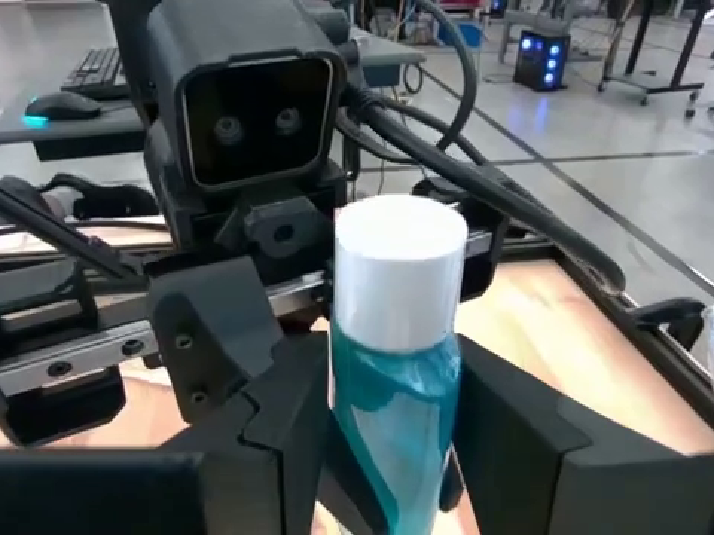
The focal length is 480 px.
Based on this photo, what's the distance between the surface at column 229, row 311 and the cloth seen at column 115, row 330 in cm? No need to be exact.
I can't tell, because I don't see any cloth.
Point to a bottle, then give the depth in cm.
column 397, row 372, 8cm
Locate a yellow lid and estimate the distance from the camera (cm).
I don't see any yellow lid in this image.
